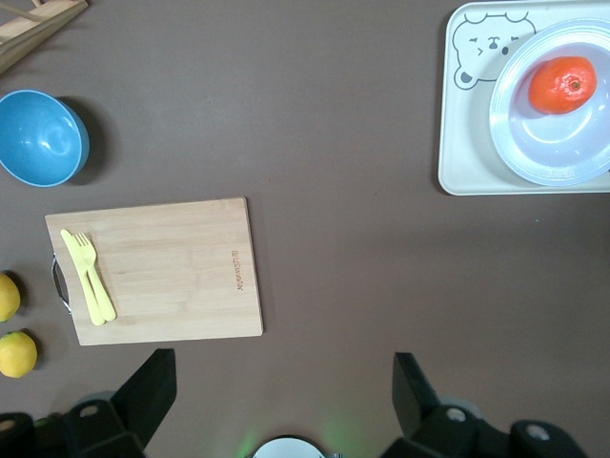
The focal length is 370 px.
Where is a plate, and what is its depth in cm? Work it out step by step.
Location: (554, 150)
Opposite edges: (549, 27), (549, 185)
Size in the image = 185 - 27 = 158 px
True size: about 22.2 cm
Depth = focal length * true size / size in the image = 370 * 22.2 / 158 = 52.0 cm
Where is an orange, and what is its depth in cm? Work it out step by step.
Location: (564, 83)
Opposite edges: (562, 56), (562, 114)
Size in the image = 114 - 56 = 58 px
True size: about 7.4 cm
Depth = focal length * true size / size in the image = 370 * 7.4 / 58 = 47.2 cm
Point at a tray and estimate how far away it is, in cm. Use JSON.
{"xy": [471, 167], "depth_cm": 56.2}
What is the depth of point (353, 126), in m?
0.557
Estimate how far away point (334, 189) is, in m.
0.581
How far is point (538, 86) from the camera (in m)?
0.502
